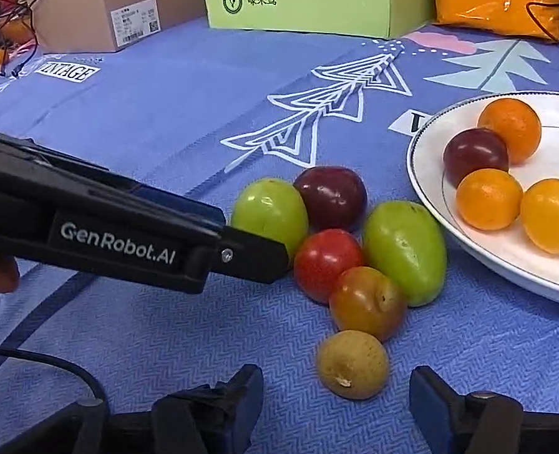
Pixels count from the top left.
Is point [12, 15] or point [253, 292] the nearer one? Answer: Closer: point [253, 292]
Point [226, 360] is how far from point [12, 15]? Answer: About 93.4 cm apart.
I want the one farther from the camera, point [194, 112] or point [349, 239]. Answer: I'd go with point [194, 112].
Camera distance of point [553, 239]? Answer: Looks like 18.1 cm.
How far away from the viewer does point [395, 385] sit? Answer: Depth: 15.7 cm.
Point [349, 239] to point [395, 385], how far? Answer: ~6.5 cm
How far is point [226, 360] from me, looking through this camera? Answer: Approximately 18.1 cm.
